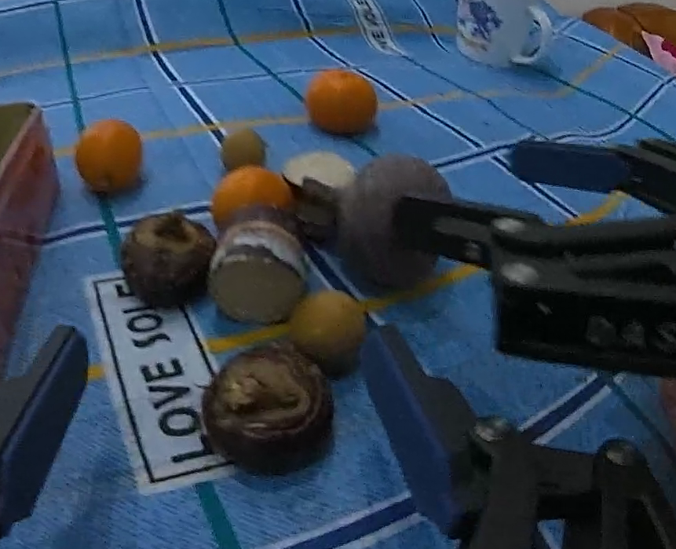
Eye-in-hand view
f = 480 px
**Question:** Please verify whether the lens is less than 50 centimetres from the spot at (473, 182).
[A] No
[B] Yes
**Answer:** [B] Yes

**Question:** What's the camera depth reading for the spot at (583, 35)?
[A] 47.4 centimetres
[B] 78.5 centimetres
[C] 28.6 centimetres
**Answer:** [A] 47.4 centimetres

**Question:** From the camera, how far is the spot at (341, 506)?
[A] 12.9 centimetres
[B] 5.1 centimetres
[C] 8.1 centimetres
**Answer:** [A] 12.9 centimetres

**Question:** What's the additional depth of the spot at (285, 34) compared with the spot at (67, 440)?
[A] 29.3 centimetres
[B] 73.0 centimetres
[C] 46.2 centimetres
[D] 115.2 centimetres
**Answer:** [A] 29.3 centimetres

